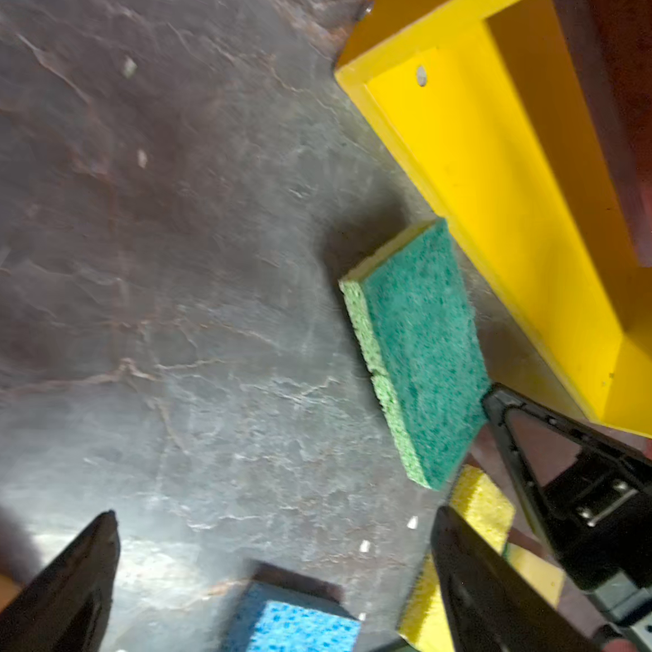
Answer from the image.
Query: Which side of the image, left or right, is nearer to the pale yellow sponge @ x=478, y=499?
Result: right
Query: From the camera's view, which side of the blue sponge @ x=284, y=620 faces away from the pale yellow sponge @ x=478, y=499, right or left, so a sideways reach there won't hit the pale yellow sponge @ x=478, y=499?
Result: left
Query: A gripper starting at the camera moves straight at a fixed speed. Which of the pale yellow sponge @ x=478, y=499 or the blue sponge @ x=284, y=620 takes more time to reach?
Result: the pale yellow sponge
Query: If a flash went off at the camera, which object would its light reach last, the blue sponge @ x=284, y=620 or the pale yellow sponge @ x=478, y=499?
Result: the pale yellow sponge
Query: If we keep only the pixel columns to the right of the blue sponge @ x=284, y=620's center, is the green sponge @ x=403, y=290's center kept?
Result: yes
